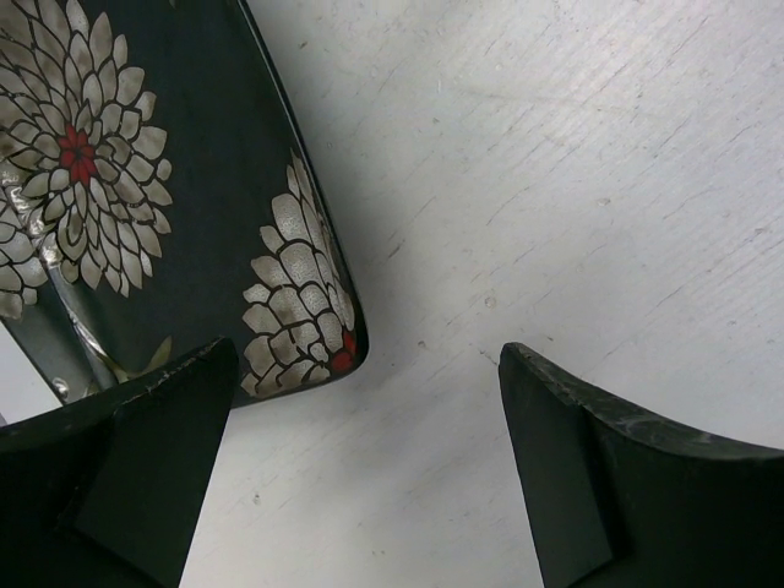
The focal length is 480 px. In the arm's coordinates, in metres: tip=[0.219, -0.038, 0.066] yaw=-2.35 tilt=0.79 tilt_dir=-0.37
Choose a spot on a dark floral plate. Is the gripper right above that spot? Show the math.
Dark floral plate: at (164, 221)
Where the gripper would land: (365, 352)
Offset right in the picture ~ -0.109 m
Offset up in the picture ~ 0.040 m
Picture right, in the arm's axes = (cos(yaw), sin(yaw)) = (cos(-2.35), sin(-2.35)) = (-0.703, -0.711)
Picture up, in the arm's axes = (-sin(yaw), cos(yaw)) = (0.711, -0.703)
Move = offset right * picture right + offset up * picture up = -0.109 * (-0.703, -0.711) + 0.040 * (0.711, -0.703) = (0.105, 0.049) m
Target = tip + move = (0.219, -0.038) + (0.105, 0.049) = (0.324, 0.011) m
Distance to move = sqrt(0.105**2 + 0.049**2) = 0.116 m
Lined up (within 0.02 m)? 0.116 >= 0.02, so no
